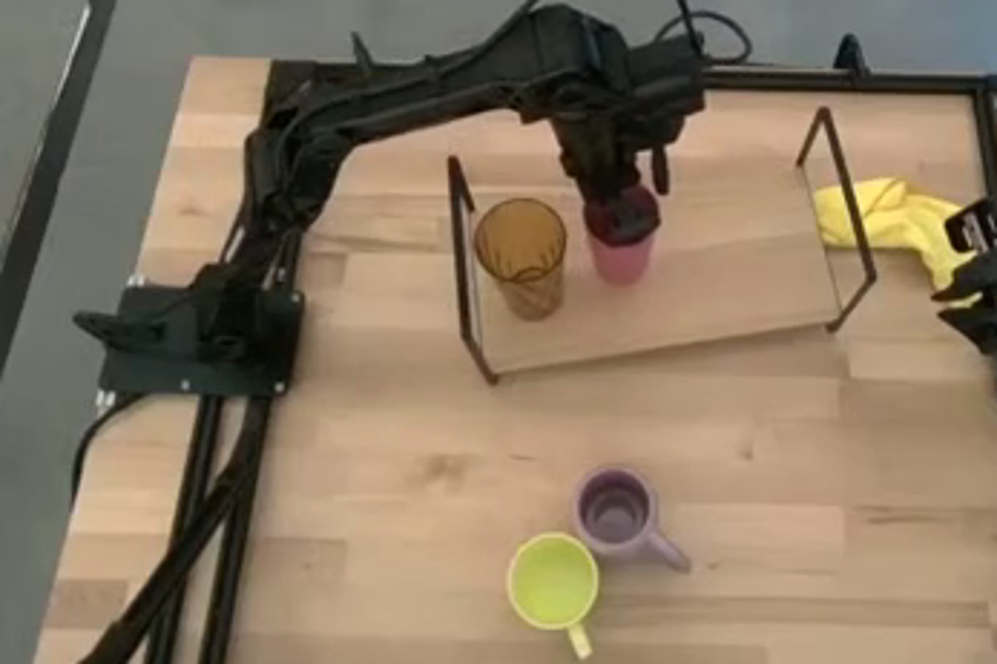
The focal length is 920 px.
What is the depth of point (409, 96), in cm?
68.2
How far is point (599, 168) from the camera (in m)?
0.822
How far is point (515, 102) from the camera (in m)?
0.693
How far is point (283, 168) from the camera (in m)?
0.729
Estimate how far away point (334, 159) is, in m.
0.705
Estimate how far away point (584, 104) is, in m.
0.702
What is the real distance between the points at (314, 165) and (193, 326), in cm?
37.1
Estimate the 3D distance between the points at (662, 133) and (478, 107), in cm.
18.7
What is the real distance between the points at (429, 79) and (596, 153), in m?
0.170
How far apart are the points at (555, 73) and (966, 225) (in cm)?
42.4
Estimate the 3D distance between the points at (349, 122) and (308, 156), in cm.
4.5
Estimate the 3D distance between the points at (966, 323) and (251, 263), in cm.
63.3
